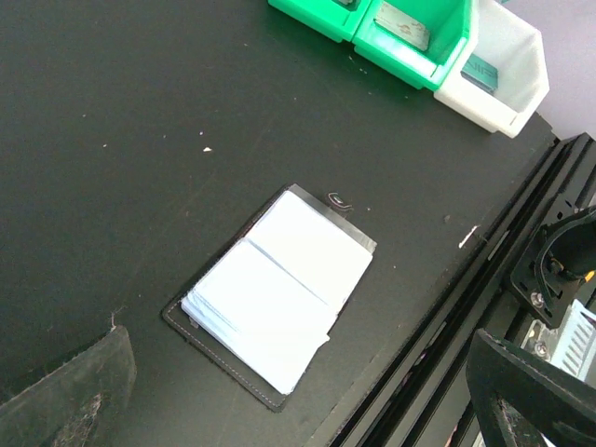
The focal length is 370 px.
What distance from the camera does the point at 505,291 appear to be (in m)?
0.37

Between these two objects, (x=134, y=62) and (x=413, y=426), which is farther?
(x=134, y=62)

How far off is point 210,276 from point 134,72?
206 millimetres

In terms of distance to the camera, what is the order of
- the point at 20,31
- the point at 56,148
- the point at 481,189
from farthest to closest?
1. the point at 481,189
2. the point at 20,31
3. the point at 56,148

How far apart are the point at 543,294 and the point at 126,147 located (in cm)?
41.9

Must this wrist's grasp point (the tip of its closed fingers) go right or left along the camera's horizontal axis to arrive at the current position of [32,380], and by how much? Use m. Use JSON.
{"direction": "left", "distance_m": 0.049}

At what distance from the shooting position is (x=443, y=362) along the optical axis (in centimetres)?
30.7

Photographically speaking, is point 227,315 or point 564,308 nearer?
point 227,315

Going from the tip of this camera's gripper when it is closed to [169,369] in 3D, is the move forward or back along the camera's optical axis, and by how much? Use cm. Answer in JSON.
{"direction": "forward", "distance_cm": 13.8}

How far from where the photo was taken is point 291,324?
264 mm

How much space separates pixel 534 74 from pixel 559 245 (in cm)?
23.7

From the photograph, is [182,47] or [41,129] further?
[182,47]

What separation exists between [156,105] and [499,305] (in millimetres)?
375

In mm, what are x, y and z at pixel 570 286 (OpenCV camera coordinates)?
(294, 65, 392)

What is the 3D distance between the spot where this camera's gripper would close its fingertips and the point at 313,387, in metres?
0.18

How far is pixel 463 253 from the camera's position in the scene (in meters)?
0.38

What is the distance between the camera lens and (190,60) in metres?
0.36

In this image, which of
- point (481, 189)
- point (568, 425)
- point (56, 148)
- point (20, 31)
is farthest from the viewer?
point (481, 189)

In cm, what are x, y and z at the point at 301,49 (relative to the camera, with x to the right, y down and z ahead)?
(0.2, -20.6, 42.6)

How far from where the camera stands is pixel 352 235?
319 mm

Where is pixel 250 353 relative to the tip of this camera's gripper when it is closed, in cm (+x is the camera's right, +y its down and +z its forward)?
(-3.4, 5.2, 15.0)

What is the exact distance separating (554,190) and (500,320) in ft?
0.77

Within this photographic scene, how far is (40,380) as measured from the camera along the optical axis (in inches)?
2.56

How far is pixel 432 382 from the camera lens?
29.6cm

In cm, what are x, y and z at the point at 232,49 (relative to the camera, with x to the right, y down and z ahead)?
(-7.1, -18.6, 38.4)

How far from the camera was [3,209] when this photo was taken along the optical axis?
0.24 metres

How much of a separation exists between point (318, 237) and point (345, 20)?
0.27m
